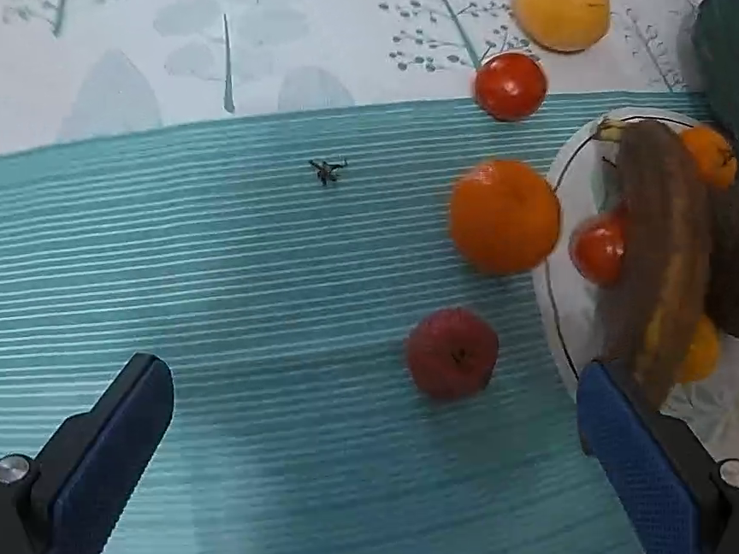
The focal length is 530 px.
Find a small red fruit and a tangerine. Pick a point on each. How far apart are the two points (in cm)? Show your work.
Small red fruit: at (450, 349), depth ≈ 17.6 cm
Tangerine: at (502, 206), depth ≈ 19.0 cm
Offset in the image plane ≈ 5.4 cm
Depth offset = 19.0 - 17.6 = 1.4 cm
Distance = √(offset in the image plane² + depth offset²) = √(5.4² + 1.4²) = 5.6 cm
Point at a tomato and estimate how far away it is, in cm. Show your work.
Pixel: (511, 83)
Edges: (486, 61), (535, 110)
Size in pixels = √((535 - 486)² + (110 - 61)²) = 69 px
Physical size ≈ 3.3 cm
Distance = focal length · physical size / size in pixels = 530 · 3.3 / 69 = 25.3 cm
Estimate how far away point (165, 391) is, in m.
0.107
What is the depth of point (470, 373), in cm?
17.4
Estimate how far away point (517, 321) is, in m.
0.210
